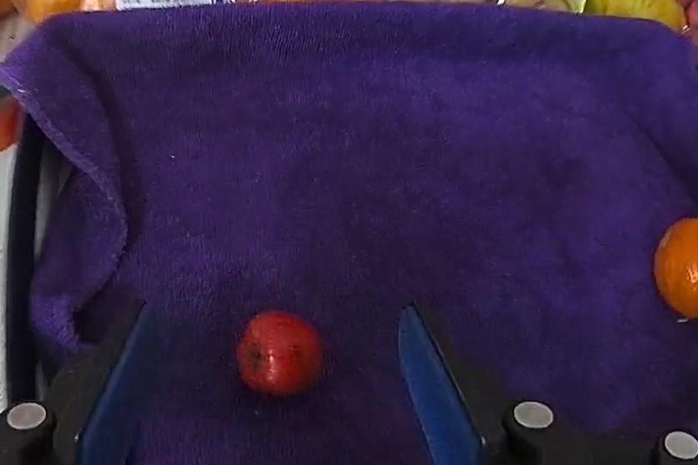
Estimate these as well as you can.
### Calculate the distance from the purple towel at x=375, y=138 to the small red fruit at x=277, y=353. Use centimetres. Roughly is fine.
10 cm.

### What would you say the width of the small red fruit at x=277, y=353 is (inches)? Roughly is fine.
1 in.

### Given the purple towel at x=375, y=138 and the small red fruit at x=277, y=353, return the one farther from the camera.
The purple towel.

